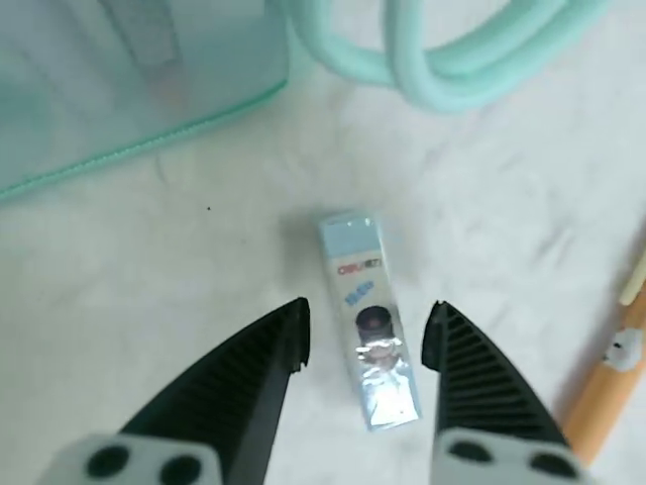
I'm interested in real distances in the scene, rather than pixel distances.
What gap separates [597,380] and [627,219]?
56 mm

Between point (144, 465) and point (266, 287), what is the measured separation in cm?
7.3

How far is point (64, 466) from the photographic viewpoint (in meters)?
0.074

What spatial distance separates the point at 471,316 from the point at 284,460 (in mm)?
80

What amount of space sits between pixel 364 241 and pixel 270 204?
0.103ft

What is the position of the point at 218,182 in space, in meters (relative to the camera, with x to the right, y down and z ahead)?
(-0.030, -0.016, 0.139)

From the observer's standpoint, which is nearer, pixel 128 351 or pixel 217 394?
pixel 217 394

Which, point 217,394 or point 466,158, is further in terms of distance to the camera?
point 466,158

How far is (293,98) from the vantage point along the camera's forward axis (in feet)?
0.448

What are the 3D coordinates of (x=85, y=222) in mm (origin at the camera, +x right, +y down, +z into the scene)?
(-69, -4, 138)

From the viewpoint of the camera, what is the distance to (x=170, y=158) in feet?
0.449

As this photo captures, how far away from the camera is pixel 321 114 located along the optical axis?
0.450 feet

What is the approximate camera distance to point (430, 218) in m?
0.148

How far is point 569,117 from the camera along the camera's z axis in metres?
0.148

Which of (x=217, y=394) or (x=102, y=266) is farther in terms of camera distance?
(x=102, y=266)

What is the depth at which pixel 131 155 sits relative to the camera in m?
0.136

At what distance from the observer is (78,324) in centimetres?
14.2

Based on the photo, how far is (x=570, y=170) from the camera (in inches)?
5.93

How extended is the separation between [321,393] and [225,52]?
0.111m

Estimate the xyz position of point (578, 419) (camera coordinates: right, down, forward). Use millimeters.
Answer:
(91, 64, 161)

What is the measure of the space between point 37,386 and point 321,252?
0.098m

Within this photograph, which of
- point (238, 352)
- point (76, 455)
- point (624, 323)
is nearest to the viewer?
point (76, 455)

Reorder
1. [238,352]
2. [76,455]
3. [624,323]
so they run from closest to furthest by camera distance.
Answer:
[76,455]
[238,352]
[624,323]
